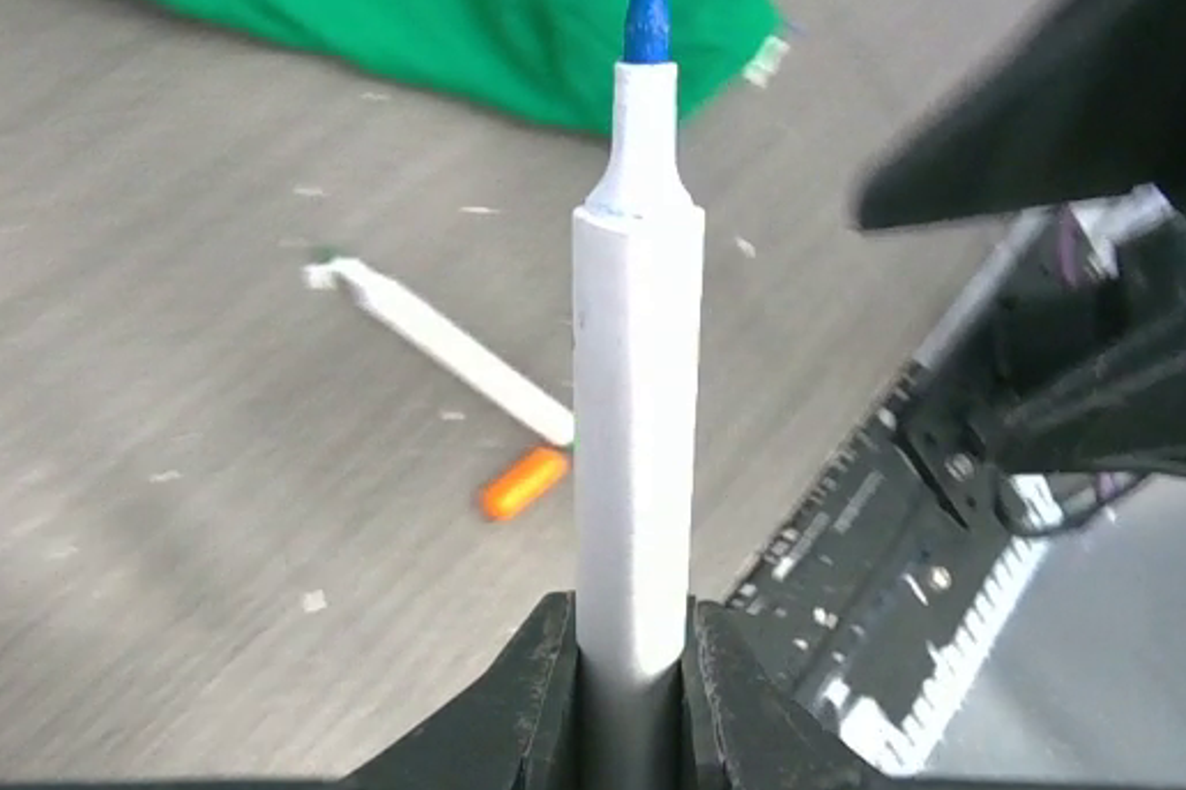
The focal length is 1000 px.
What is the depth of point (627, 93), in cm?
8.7
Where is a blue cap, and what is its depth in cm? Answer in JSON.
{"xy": [645, 31], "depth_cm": 8.5}
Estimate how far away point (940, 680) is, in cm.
46.2
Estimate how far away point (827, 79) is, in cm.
46.1
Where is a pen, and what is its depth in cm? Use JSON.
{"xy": [639, 219], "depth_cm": 9.0}
